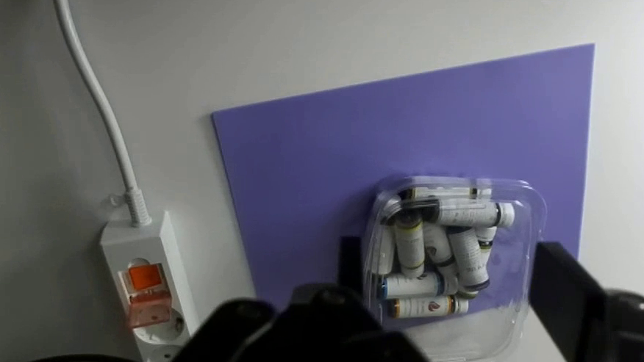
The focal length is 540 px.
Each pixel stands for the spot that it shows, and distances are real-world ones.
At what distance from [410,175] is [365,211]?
0.171 ft

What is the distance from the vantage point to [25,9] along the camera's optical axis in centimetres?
38.4

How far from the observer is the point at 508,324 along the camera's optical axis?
0.572m

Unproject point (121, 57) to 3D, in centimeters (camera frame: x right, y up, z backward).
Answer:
(-14.4, 8.9, -40.4)

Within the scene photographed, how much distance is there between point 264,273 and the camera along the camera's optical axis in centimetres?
49.3

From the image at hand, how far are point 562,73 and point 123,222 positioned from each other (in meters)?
0.389

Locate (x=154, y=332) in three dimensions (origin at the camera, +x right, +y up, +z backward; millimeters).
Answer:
(-142, -129, -460)

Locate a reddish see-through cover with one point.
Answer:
(150,309)

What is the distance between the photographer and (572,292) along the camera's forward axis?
134 mm

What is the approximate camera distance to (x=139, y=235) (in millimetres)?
420

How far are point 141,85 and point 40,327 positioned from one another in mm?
238

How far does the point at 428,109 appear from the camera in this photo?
456 millimetres

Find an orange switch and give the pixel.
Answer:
(144,275)

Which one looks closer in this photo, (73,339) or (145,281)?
(145,281)

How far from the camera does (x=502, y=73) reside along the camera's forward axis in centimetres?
45.3

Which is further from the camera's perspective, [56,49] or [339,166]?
[339,166]

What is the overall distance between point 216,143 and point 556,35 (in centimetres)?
29.5

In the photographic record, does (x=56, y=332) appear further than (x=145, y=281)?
Yes

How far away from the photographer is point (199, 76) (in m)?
0.417
